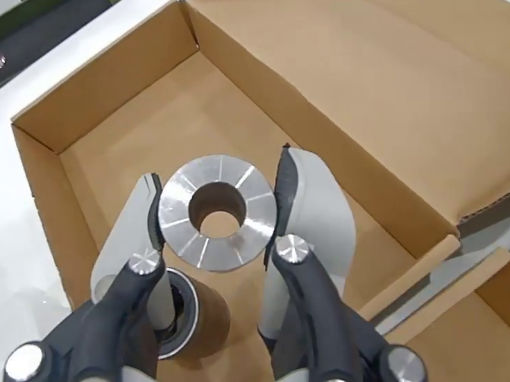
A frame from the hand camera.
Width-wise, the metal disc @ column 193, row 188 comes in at 3.8 centimetres.
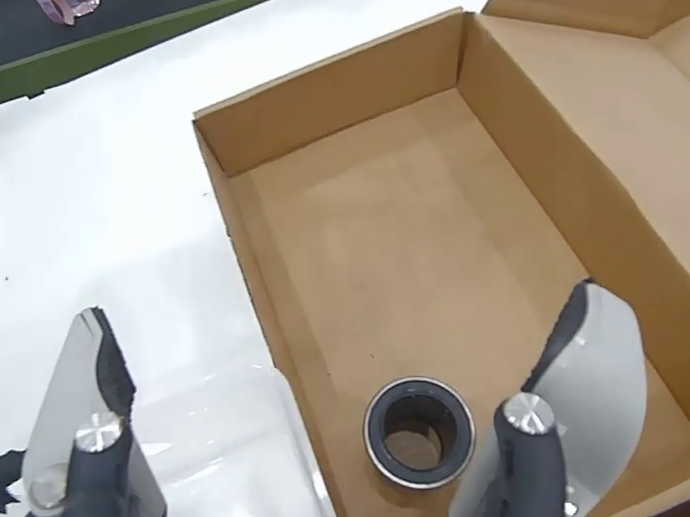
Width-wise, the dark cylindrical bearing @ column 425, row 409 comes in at 5.0 centimetres.
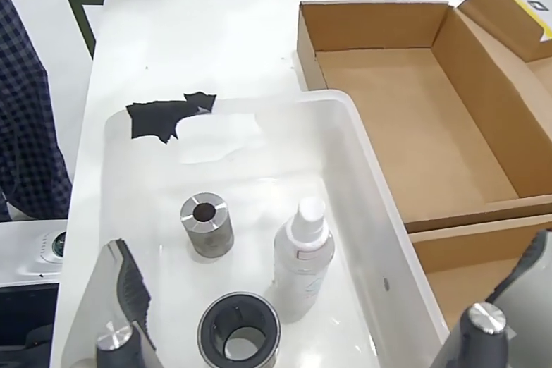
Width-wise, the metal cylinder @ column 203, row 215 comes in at 3.4 centimetres.
